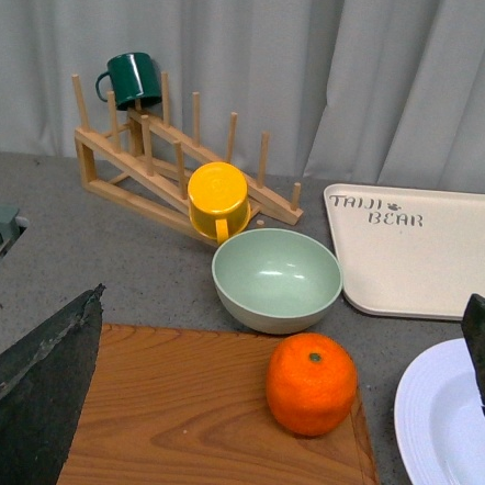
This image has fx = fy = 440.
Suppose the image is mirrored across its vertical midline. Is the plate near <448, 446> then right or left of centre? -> left
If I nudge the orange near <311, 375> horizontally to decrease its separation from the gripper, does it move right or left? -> left
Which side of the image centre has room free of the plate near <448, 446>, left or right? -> left
